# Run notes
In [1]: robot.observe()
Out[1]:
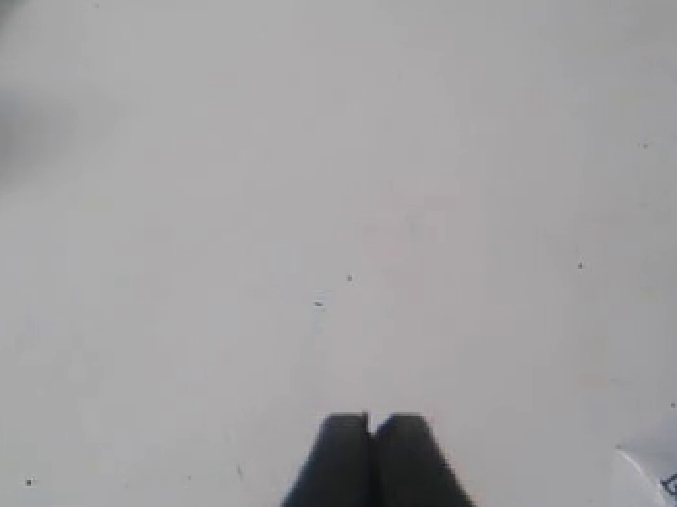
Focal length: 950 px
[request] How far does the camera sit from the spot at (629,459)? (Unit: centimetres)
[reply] 20.9 cm
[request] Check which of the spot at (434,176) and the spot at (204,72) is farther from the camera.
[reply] the spot at (204,72)
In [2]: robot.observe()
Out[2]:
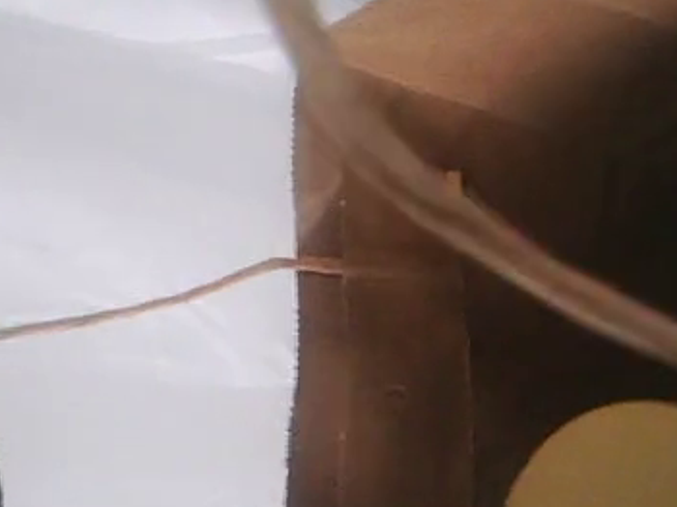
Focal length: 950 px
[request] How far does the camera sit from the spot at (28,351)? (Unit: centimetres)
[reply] 50.1 cm
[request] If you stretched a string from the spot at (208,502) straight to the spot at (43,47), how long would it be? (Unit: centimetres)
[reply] 27.6 cm
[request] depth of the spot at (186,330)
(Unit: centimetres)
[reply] 54.5 cm
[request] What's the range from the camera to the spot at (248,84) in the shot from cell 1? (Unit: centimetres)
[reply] 44.1 cm
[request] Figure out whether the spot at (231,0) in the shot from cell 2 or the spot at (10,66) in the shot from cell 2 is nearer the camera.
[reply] the spot at (10,66) in the shot from cell 2
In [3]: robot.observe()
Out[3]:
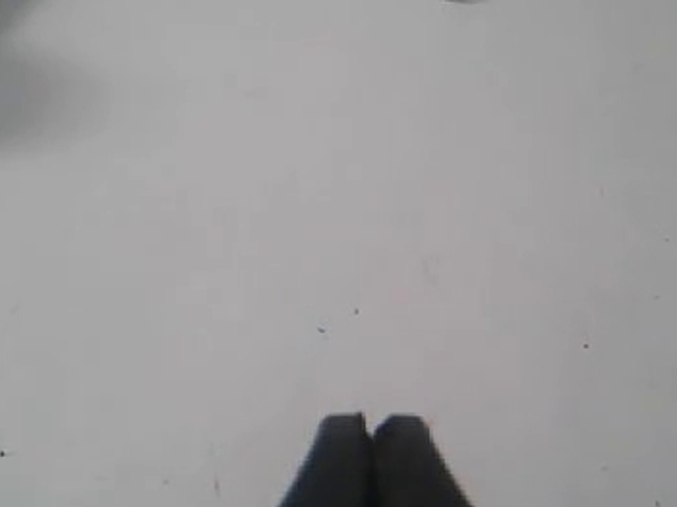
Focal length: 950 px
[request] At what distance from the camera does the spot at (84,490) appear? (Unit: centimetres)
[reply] 26.6 cm
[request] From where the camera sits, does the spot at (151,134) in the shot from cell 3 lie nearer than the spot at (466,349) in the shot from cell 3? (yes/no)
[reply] no
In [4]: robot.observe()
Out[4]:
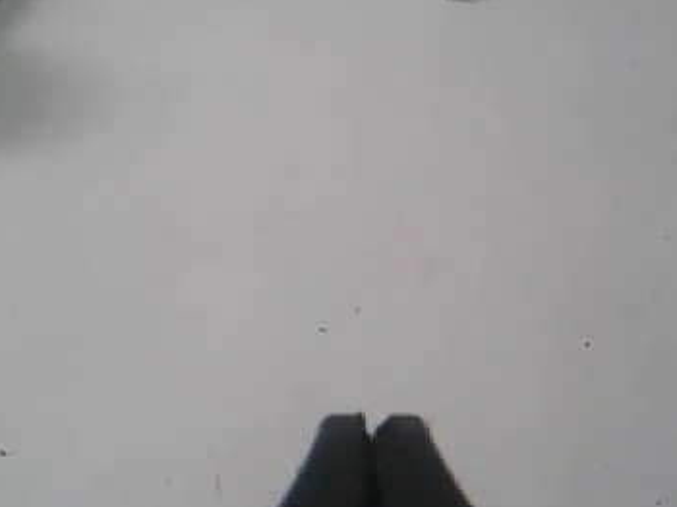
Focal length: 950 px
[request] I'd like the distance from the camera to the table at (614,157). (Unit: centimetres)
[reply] 39.8 cm
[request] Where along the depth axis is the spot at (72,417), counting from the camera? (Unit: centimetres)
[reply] 28.6 cm
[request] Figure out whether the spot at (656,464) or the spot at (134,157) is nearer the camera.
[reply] the spot at (656,464)
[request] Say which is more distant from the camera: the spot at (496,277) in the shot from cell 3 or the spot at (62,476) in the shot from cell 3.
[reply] the spot at (496,277) in the shot from cell 3
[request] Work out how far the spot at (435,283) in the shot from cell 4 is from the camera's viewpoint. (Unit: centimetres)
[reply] 33.5 cm
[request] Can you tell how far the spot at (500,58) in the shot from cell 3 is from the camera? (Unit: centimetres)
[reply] 46.0 cm
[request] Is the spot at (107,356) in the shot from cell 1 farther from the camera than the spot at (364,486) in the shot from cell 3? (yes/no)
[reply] yes
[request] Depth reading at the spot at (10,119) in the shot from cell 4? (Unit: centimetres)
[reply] 40.6 cm
